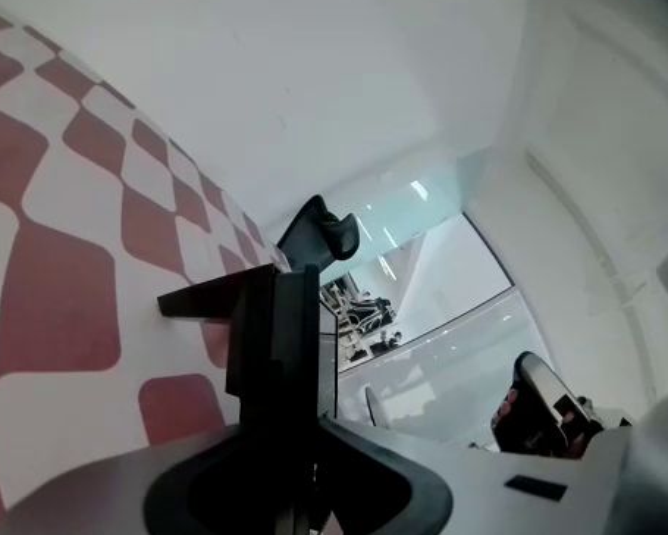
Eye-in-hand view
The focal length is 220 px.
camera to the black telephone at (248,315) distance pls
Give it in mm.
I'd say 98mm.

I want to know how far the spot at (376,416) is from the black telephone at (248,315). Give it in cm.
About 139.4cm apart.

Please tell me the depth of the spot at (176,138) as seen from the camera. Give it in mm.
687mm from the camera.

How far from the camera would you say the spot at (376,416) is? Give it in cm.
Depth: 115.2cm.

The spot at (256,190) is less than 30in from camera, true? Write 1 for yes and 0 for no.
0

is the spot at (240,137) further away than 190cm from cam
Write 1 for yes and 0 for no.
0

